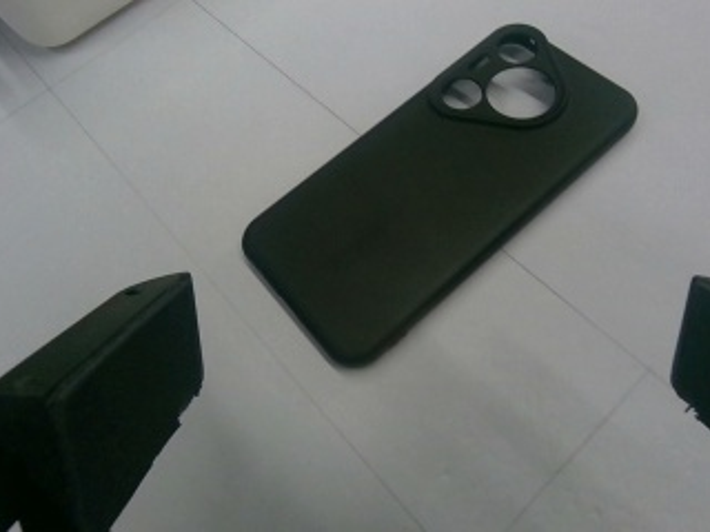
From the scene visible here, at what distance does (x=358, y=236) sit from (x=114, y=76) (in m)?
0.176

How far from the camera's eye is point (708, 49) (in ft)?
0.683

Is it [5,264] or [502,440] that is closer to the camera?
[502,440]

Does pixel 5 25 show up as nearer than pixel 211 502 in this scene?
No

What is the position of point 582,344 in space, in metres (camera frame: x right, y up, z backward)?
(0.082, -0.028, -0.168)

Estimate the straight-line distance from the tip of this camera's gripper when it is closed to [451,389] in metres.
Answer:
0.073

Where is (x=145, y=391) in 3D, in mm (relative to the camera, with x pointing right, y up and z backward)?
(-32, -19, -75)

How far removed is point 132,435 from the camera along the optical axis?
72 mm

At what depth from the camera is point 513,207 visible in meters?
0.185

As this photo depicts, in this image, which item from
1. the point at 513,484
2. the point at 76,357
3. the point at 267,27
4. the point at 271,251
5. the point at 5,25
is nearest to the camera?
the point at 76,357

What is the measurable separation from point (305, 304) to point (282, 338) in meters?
0.017

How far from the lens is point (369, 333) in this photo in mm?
175

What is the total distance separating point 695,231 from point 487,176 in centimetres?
8.3

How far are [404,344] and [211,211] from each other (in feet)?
0.348

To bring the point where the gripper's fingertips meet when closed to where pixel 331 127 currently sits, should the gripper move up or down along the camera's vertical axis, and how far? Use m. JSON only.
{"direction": "up", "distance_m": 0.071}

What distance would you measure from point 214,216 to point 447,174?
104 millimetres

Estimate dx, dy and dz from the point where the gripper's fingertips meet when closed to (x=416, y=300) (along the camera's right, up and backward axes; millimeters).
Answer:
(6, -6, -66)

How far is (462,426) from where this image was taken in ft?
0.542

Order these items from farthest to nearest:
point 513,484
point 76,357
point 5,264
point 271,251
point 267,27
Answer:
1. point 267,27
2. point 5,264
3. point 271,251
4. point 513,484
5. point 76,357

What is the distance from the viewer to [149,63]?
0.875 feet

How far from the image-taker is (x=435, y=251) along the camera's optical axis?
18.3cm

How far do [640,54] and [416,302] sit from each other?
0.530ft

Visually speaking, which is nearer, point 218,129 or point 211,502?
point 211,502

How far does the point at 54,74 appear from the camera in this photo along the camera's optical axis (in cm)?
27.6

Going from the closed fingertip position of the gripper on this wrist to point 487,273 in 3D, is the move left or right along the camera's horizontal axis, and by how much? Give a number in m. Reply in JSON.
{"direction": "right", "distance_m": 0.035}

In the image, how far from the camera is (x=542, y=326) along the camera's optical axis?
173mm

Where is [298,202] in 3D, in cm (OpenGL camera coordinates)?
(-2.3, 2.6, -20.3)
